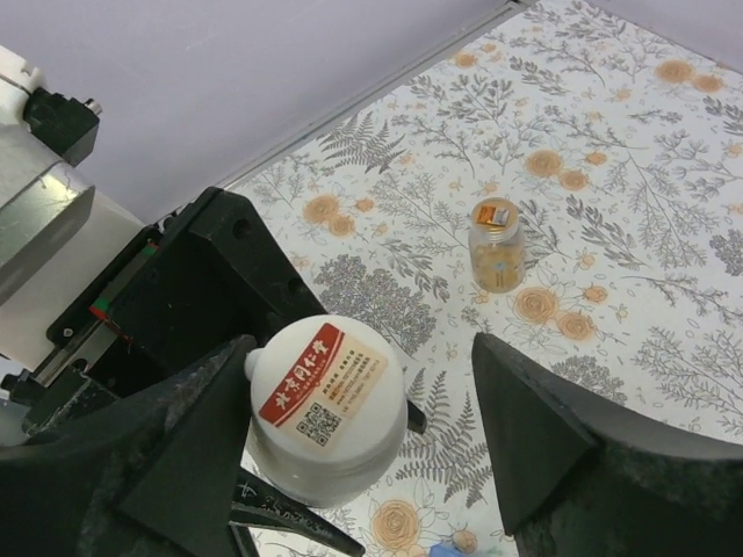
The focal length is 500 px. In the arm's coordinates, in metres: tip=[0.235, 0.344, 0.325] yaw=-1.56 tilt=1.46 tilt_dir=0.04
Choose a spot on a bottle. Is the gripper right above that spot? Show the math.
Bottle: pixel (497, 240)
Going straight down, the gripper lands at: (466, 515)
Gap right in the image: about 0.057 m
Gap up in the image: about 0.202 m
Image right, in the arm's axes = (cos(yaw), sin(yaw)) = (cos(-1.56), sin(-1.56)) = (0.011, -1.000)
Image up, in the arm's axes = (-sin(yaw), cos(yaw)) = (1.000, 0.011)
Move = gap right * image right + gap up * image up = 0.057 * (0.011, -1.000) + 0.202 * (1.000, 0.011) = (0.203, -0.055) m
Target = tip + move = (0.235, 0.344) + (0.203, -0.055) = (0.438, 0.289) m
Distance to move = sqrt(0.203^2 + (-0.055)^2) = 0.210 m
Lined up (within 0.02 m)? 0.210 >= 0.02, so no
